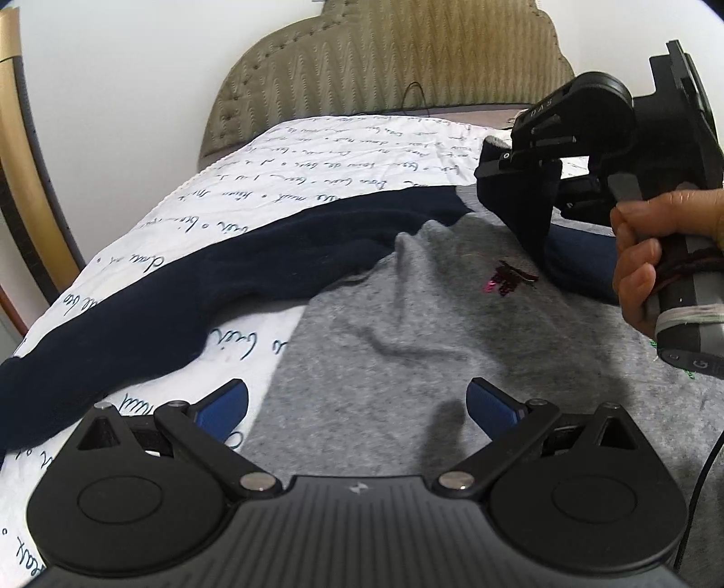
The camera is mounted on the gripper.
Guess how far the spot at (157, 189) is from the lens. 74.4 centimeters.
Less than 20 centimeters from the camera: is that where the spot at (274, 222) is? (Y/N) N.
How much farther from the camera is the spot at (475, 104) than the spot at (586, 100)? 102.2 centimeters.
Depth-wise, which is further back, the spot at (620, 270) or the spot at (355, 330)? The spot at (355, 330).
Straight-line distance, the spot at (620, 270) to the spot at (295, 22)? 97.5 centimeters.
